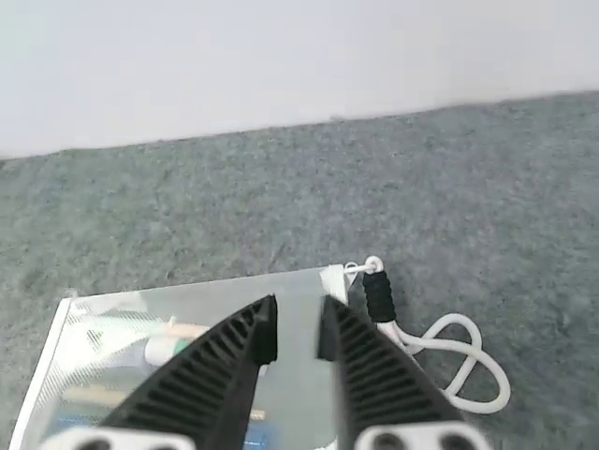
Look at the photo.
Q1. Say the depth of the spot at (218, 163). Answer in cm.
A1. about 44.7 cm

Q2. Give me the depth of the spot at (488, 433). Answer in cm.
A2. about 25.1 cm

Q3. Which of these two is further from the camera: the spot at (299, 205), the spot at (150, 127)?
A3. the spot at (150, 127)

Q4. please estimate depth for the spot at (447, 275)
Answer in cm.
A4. about 32.1 cm

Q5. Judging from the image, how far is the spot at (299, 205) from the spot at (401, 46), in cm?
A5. about 18.5 cm

